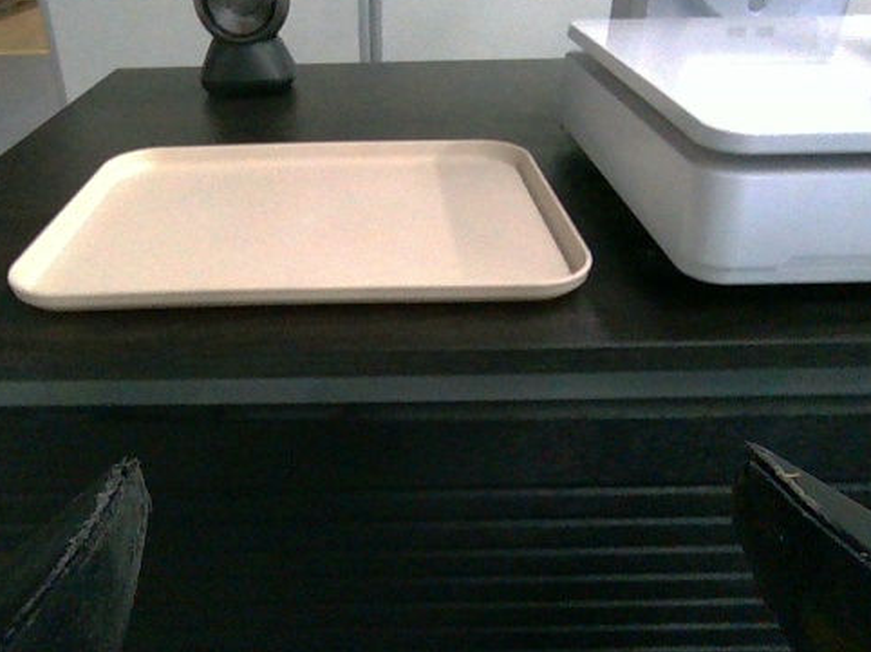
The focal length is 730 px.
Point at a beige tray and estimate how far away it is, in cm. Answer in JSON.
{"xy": [393, 219], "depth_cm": 45.6}
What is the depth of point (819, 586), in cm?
8.4
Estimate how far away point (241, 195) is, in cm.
49.8
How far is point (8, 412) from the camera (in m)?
0.36
